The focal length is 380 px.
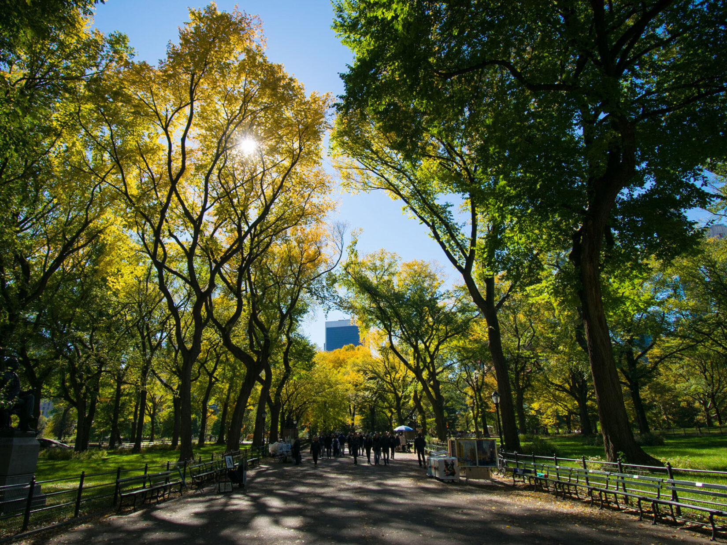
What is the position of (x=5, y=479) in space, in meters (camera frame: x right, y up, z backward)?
(-8.98, -5.20, -9.51)

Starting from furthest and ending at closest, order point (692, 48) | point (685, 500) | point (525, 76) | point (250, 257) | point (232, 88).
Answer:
point (250, 257) → point (232, 88) → point (525, 76) → point (692, 48) → point (685, 500)

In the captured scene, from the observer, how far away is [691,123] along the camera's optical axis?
32.0ft

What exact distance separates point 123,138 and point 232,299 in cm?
1289

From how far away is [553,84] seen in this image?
34.4 feet

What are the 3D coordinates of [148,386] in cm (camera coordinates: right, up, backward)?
(-1617, -858, -2850)

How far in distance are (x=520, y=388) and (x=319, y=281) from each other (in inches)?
759

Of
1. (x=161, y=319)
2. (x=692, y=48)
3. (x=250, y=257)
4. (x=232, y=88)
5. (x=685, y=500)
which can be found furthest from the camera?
(x=161, y=319)

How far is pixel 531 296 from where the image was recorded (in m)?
15.6

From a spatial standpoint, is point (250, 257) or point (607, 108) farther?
point (250, 257)

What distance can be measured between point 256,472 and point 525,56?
2046 centimetres

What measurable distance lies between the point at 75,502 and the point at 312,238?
19237 millimetres

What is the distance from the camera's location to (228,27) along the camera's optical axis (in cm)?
1393

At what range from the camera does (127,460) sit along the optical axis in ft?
71.6

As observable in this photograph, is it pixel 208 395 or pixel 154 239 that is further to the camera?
pixel 208 395

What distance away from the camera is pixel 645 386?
4003 cm

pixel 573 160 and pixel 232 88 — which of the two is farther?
pixel 232 88

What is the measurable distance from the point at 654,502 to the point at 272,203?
18400mm

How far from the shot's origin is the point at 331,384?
42969 millimetres

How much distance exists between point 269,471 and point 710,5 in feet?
71.5

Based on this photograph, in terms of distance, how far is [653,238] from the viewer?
40.3 feet

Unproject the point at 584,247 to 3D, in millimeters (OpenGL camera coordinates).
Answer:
(6457, 739, -11039)

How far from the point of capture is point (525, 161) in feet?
35.2
